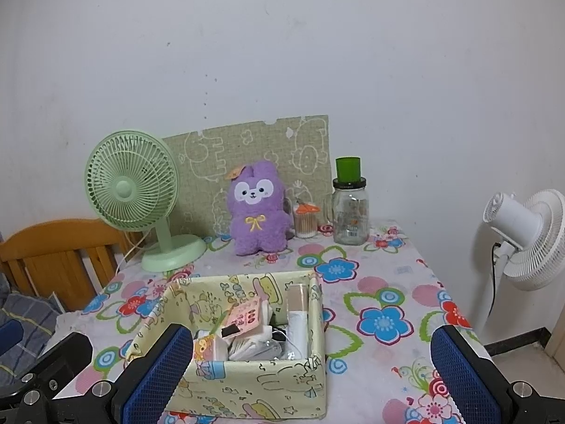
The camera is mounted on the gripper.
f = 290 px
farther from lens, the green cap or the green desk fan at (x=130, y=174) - the green cap
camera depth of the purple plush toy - 24 inches
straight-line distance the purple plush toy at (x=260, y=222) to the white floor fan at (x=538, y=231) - 27 inches
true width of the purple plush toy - 5 inches
